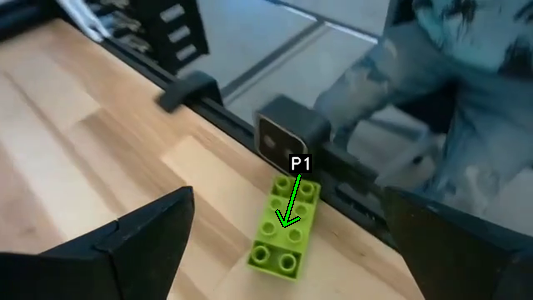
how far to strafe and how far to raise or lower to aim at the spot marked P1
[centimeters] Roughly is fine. 0 centimetres left; 4 centimetres down.
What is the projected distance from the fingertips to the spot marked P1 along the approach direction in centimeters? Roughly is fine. 4 centimetres.
